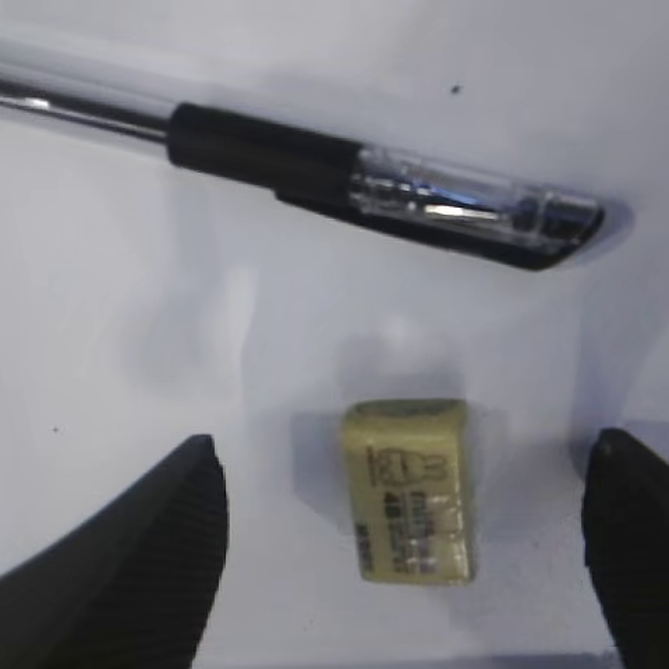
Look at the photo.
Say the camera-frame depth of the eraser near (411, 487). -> Around 119 mm.
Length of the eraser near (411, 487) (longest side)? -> I'd guess 33 mm.
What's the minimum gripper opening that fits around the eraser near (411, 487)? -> Best guess: 21 mm.
